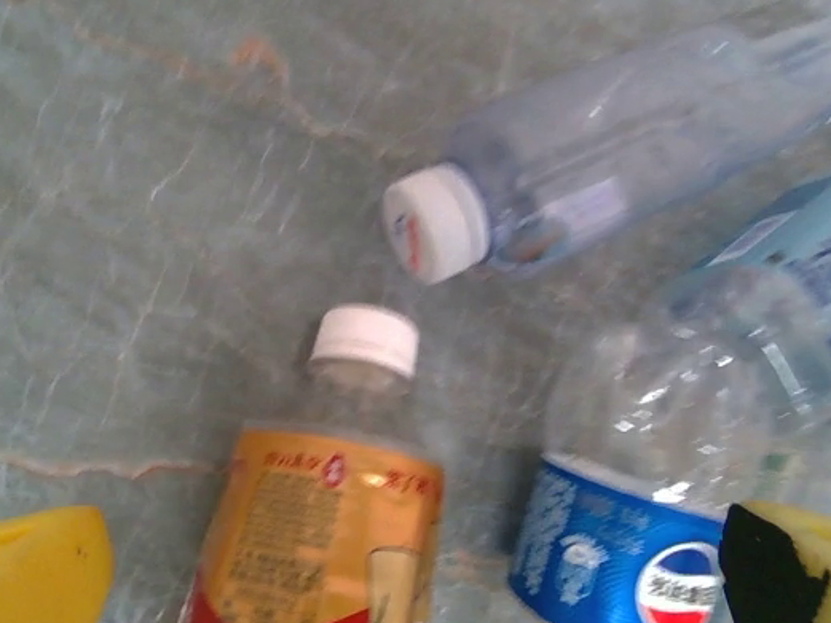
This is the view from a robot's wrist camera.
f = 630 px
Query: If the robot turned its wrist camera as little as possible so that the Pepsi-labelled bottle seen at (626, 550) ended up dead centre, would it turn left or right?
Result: right
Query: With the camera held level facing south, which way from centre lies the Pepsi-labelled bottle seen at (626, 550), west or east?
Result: west
